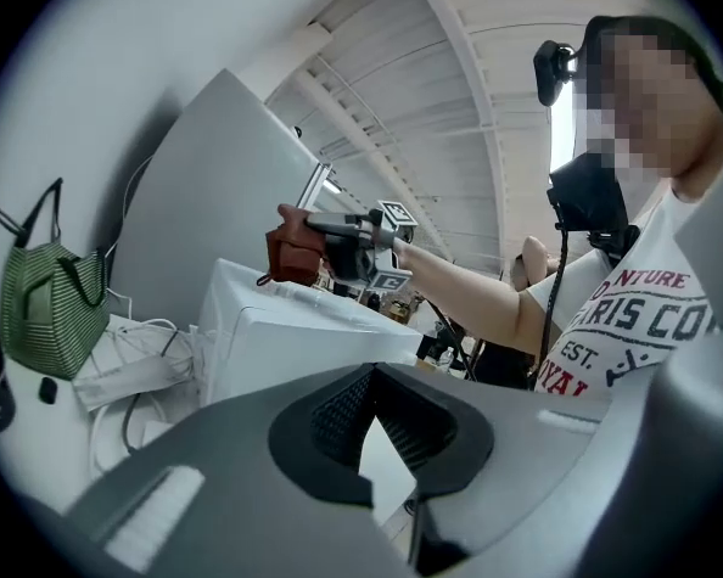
Distance of point column 237, row 177 from the lens in cm? No need to be exact. Leave out the unit.
45
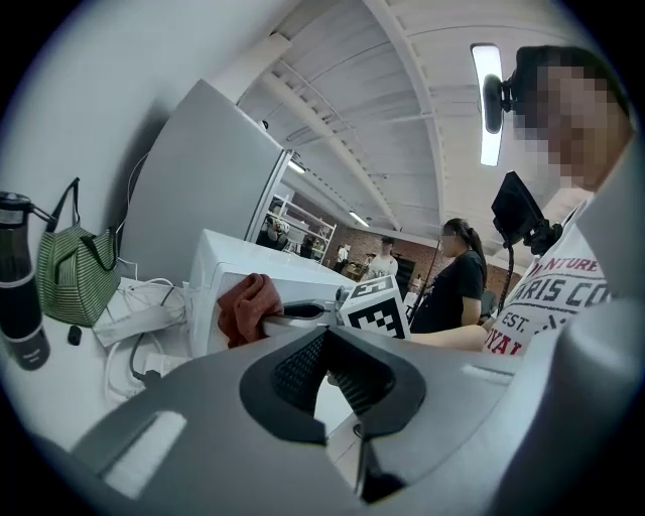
Distance of point column 225, row 136 from the lens in cm? No need to be exact. Leave out the unit.
44
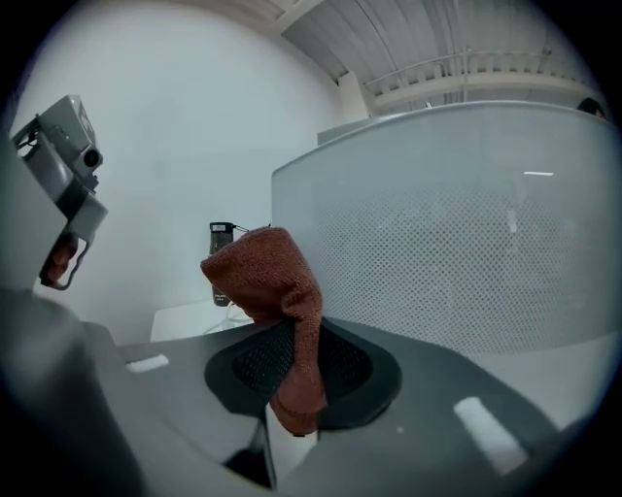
Distance of point column 210, row 127 from the lens in cm? No need to be exact. Leave out the unit.
40
